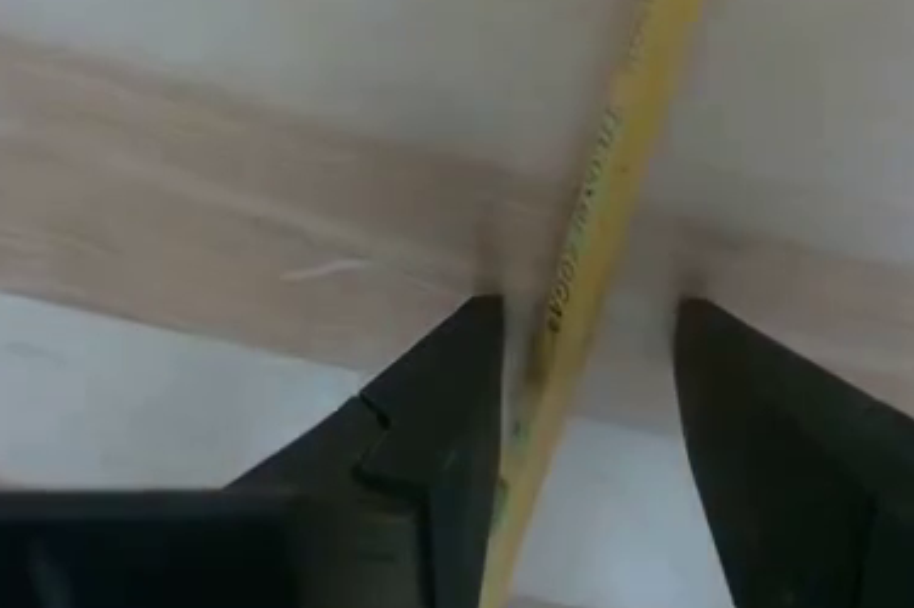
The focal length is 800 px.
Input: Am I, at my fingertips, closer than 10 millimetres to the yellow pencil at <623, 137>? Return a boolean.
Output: False
